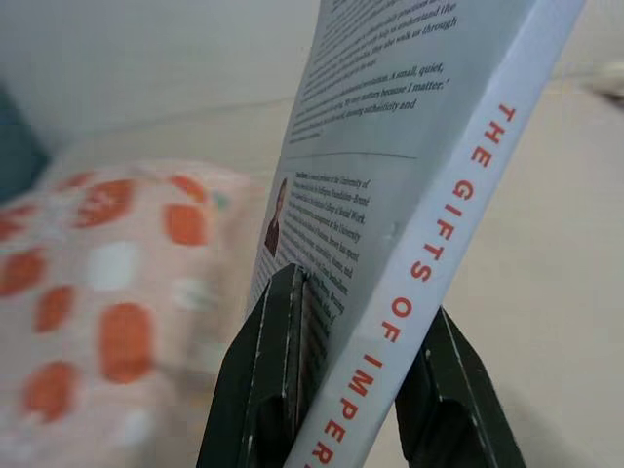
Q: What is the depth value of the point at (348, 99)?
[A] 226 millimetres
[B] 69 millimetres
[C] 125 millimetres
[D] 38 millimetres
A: C
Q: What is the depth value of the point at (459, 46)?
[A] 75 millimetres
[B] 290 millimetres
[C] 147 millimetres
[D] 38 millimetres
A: A
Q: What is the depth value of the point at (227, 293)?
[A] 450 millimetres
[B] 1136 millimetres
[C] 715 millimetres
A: A
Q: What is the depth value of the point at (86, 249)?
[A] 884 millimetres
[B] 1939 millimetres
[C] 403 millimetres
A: C
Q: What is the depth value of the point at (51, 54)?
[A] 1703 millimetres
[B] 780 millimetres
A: B
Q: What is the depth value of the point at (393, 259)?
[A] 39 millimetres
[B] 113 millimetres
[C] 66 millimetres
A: C
